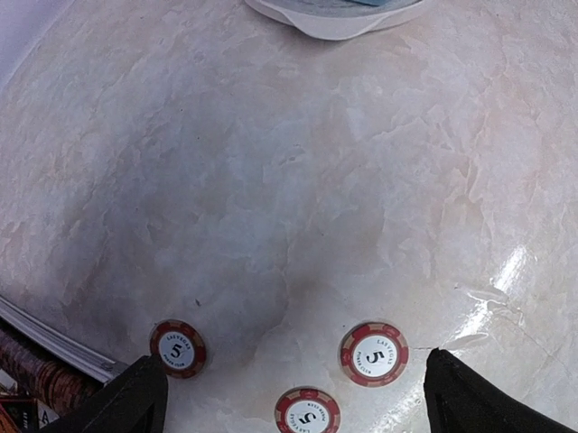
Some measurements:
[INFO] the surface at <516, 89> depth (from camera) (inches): 7.3
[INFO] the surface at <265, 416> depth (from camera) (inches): 6.8
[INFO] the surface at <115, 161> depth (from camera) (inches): 8.7
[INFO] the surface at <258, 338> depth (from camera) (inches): 7.2
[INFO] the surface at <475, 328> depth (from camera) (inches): 6.5
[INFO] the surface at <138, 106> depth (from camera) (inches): 8.9
